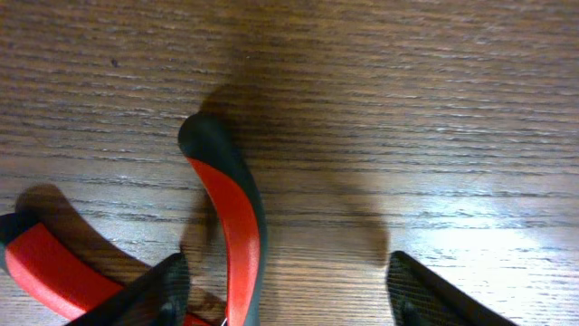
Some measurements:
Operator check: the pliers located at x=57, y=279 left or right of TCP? Left for the pliers located at x=57, y=279.
